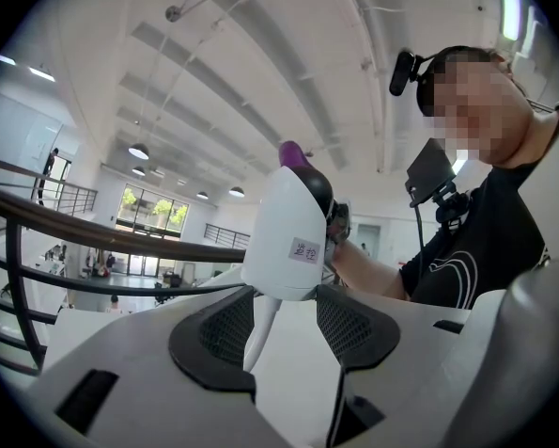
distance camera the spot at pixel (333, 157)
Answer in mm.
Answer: 3585 mm
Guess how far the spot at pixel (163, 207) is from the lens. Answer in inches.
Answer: 240.2 in
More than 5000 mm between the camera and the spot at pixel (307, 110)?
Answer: no
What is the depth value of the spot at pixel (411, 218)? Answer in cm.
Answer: 289.7 cm
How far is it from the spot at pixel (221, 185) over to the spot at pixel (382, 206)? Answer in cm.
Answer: 735.5 cm
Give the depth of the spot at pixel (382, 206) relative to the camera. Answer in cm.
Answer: 343.1 cm
